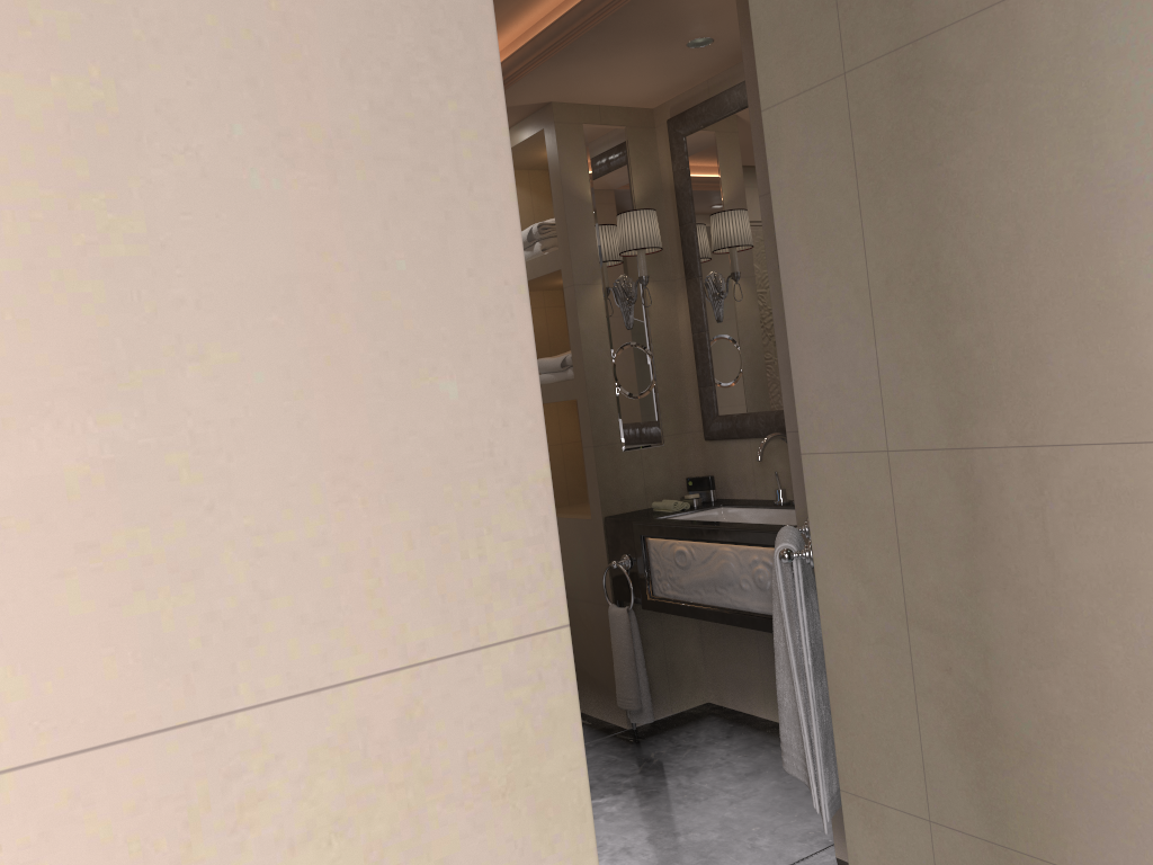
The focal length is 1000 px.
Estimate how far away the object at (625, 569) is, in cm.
382.3
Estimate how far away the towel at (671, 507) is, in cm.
391.1
